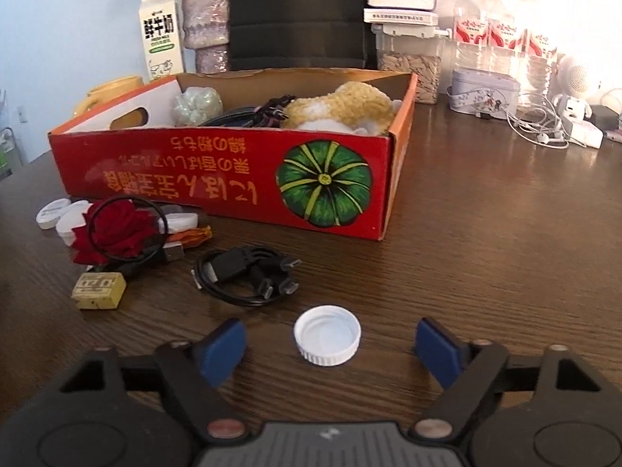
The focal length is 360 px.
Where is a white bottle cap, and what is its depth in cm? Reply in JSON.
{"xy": [326, 333], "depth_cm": 15.9}
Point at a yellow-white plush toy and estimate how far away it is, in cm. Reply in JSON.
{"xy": [358, 107], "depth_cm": 28.0}
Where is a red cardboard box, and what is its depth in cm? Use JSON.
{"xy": [331, 182], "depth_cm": 20.7}
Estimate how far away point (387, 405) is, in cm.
13.8
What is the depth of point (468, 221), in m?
0.247
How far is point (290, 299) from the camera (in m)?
0.188
